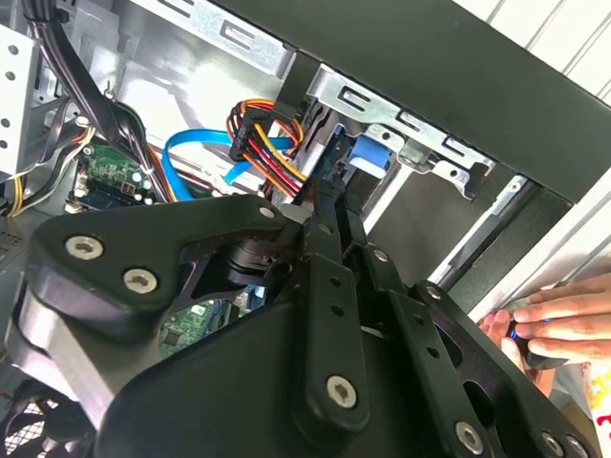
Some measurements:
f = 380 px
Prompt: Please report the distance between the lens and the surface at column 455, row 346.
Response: 104 mm

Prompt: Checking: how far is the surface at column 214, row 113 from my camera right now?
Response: 309 mm

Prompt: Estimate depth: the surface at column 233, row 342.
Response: 71 mm

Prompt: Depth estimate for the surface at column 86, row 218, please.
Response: 75 mm

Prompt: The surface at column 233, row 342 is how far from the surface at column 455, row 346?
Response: 66 mm

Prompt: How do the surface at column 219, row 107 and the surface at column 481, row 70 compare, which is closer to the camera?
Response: the surface at column 481, row 70

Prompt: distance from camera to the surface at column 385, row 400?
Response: 74 mm

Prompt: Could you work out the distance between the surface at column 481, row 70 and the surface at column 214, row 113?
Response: 226 mm

